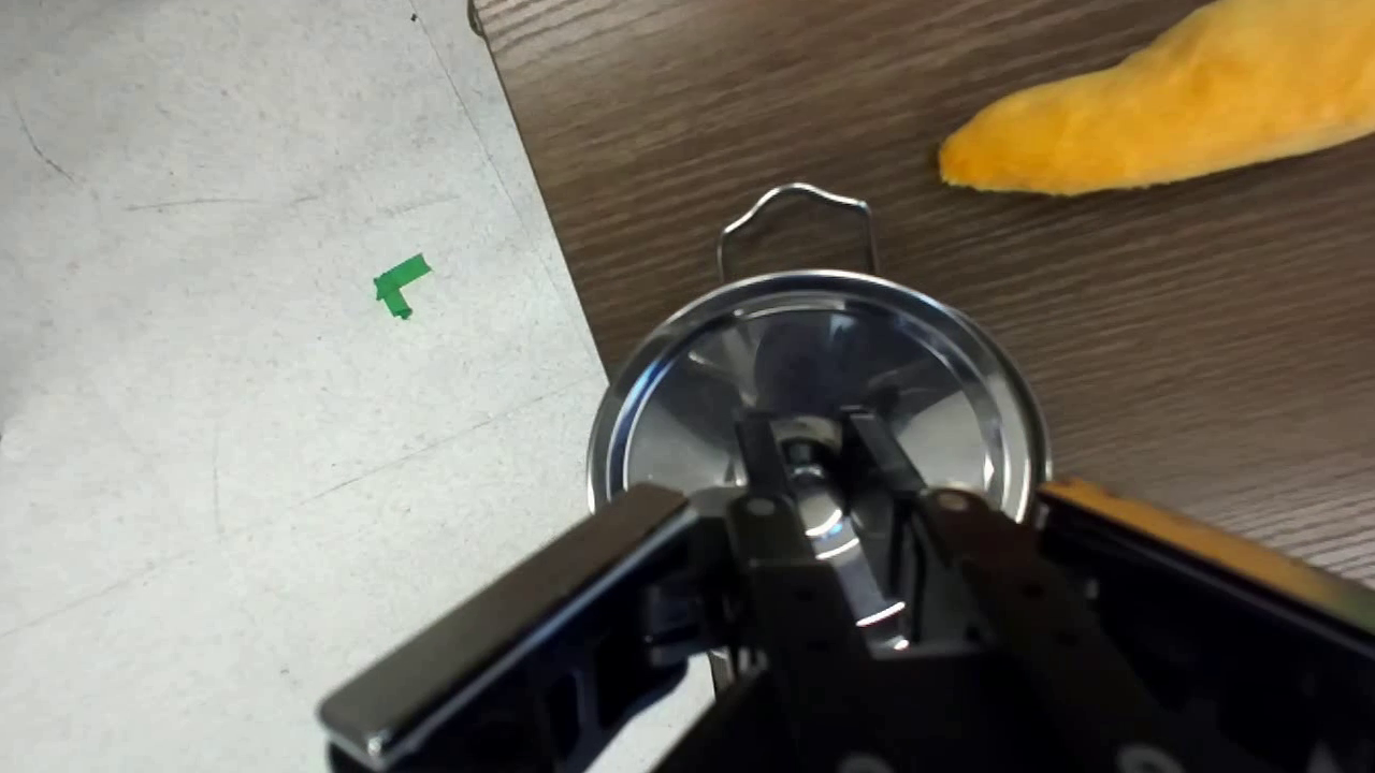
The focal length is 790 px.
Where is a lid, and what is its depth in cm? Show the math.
Pixel: (804, 341)
Endpoints: (610, 386), (1032, 398)
Size in the image = √((1032 - 610)² + (398 - 386)²) = 422 px
Physical size ≈ 9.7 cm
Distance from the camera = focal length · physical size / size in the image = 790 · 9.7 / 422 = 18.2 cm
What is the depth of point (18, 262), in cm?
96.7
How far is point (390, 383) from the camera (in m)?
0.969
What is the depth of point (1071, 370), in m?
0.205
